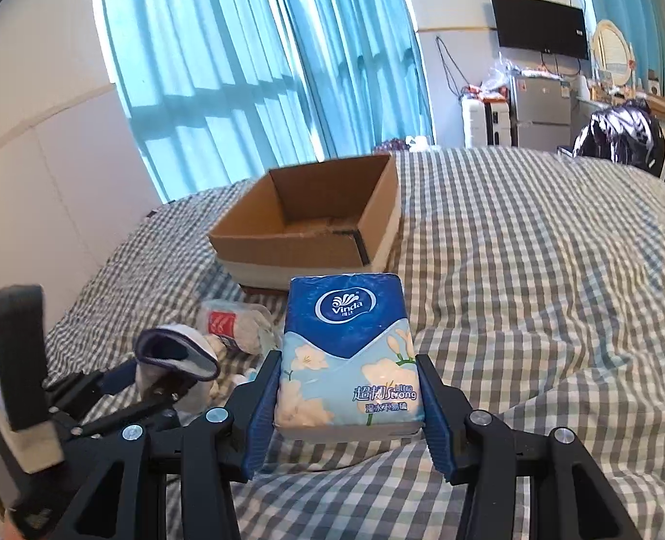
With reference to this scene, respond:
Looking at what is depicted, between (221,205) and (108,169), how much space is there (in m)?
0.41

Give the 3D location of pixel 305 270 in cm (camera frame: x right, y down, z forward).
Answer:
(-3.1, 0.1, 34.5)

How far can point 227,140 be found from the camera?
126.2 cm

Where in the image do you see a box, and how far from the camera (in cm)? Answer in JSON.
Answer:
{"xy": [301, 243], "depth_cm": 31.4}

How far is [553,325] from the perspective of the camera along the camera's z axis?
24.0 cm

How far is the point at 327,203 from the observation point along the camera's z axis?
1.613 ft

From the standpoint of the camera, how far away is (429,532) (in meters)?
0.12

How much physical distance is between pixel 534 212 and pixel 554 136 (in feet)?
5.34

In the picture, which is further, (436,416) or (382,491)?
(382,491)

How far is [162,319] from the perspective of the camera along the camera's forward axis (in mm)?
425

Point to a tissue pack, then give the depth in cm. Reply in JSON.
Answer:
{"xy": [347, 354], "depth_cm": 10.3}

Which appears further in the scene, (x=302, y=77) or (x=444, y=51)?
(x=302, y=77)

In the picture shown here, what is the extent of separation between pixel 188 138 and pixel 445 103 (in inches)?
66.53

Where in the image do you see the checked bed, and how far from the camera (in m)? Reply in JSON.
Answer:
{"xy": [543, 296], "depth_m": 0.270}

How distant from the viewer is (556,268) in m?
0.28

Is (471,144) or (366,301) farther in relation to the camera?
(471,144)

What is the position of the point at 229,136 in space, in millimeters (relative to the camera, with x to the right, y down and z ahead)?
(-498, -641, 1275)

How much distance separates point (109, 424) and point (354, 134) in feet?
7.92

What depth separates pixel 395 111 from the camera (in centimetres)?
204.9

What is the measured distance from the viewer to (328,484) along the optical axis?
0.18m
